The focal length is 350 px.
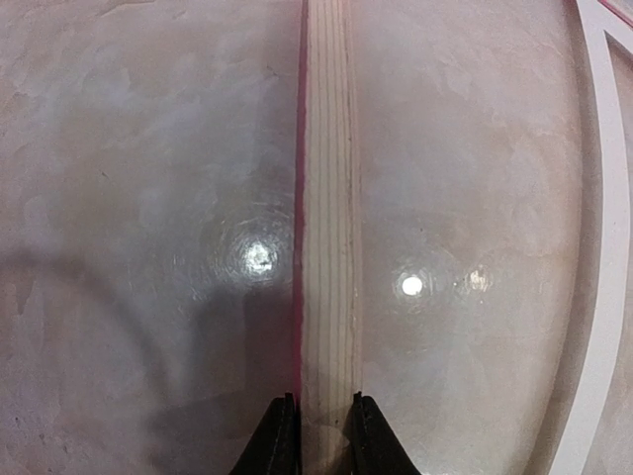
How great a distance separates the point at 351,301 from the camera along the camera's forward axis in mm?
95

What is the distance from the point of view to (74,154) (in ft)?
0.337

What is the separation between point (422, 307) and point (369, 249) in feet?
0.090

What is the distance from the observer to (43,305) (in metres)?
0.092

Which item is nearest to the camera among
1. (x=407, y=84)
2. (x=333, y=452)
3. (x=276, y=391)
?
(x=333, y=452)

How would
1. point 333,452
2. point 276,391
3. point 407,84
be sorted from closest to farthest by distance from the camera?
1. point 333,452
2. point 276,391
3. point 407,84

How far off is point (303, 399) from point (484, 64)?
0.535 feet

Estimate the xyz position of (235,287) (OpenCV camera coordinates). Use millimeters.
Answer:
(-25, 15, 105)

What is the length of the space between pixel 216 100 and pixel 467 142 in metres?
0.100

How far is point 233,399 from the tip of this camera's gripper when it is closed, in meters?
0.028

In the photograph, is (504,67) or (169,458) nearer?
(169,458)

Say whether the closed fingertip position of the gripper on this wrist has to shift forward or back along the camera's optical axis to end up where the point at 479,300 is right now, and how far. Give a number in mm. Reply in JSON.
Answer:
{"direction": "forward", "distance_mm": 25}

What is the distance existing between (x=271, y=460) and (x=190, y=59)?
0.437 ft

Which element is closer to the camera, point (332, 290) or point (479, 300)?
point (332, 290)

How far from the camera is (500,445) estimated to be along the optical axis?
11.0cm

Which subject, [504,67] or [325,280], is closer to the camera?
[325,280]

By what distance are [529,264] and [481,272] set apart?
0.027 metres

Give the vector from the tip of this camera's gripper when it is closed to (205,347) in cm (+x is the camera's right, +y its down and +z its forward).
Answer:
(-3.6, -1.7, 0.6)

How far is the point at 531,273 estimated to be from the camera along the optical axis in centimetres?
12.6

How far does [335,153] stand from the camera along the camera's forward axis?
10.4 centimetres

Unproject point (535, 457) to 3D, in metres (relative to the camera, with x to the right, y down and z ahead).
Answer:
(0.096, 0.097, 0.111)

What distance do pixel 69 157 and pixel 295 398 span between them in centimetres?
11.2

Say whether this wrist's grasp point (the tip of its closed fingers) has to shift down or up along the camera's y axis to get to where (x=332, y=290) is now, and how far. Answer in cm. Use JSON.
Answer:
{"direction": "up", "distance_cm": 3.7}

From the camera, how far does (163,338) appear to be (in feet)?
0.323

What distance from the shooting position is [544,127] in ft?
0.470

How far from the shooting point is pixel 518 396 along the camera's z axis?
115 millimetres

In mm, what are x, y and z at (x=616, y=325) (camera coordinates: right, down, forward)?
(157, 46, 132)
